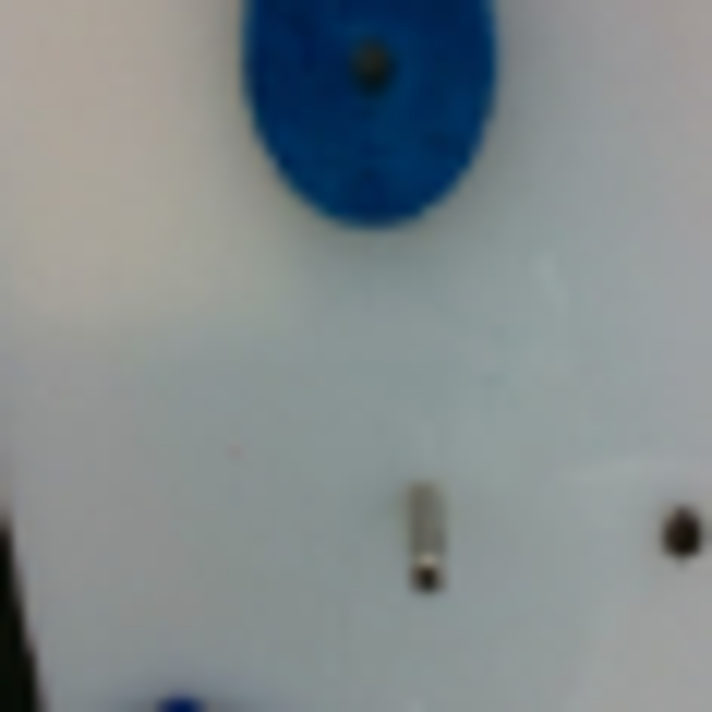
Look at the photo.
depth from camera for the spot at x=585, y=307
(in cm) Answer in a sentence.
Along the camera's viewing axis, the spot at x=585, y=307 is 27.5 centimetres out.
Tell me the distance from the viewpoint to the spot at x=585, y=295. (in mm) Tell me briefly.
The depth of the spot at x=585, y=295 is 273 millimetres.
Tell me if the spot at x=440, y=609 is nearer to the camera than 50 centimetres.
yep
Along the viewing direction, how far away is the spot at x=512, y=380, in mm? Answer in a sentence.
Seen from the camera, the spot at x=512, y=380 lies at a depth of 287 millimetres.
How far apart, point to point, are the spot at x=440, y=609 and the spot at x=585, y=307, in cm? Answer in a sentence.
The segment joining the spot at x=440, y=609 and the spot at x=585, y=307 has a length of 12.6 centimetres.
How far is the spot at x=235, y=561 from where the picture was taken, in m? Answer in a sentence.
The spot at x=235, y=561 has a depth from the camera of 0.332 metres.
